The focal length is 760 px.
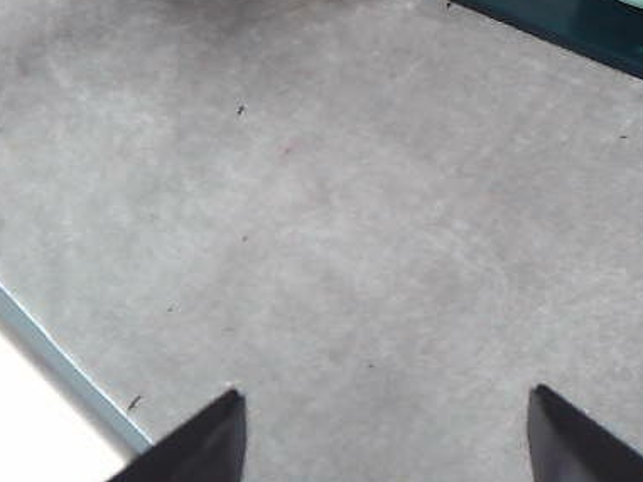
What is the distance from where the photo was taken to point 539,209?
12.39 inches

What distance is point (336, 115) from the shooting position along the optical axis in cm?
38.0

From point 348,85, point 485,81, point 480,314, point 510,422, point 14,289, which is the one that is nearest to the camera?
point 510,422

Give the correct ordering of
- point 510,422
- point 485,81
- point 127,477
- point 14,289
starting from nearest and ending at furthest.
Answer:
point 127,477, point 510,422, point 485,81, point 14,289

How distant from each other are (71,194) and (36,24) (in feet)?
0.483

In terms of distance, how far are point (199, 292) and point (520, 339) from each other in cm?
15.7

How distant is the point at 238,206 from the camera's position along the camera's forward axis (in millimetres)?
383

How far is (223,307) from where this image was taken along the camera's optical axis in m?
0.363

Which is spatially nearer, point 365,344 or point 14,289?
point 365,344

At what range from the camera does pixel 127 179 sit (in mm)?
422

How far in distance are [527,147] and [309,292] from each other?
117 millimetres

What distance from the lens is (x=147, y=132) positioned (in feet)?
1.414

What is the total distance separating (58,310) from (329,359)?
15.9 centimetres

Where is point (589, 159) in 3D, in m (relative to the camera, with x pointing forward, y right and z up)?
(0.315, 0.114, 0.035)

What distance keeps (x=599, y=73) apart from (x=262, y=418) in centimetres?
21.2

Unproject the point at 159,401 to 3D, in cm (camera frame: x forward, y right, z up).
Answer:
(35.7, -7.4, -7.4)

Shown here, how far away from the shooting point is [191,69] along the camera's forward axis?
1.434ft

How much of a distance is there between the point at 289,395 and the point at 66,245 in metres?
0.166

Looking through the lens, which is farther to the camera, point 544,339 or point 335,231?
point 335,231

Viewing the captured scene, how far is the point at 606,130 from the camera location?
12.46 inches

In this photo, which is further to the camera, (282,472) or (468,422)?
(282,472)

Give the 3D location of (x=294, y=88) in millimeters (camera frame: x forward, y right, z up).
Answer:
(399, -14, 80)

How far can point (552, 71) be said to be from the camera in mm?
339
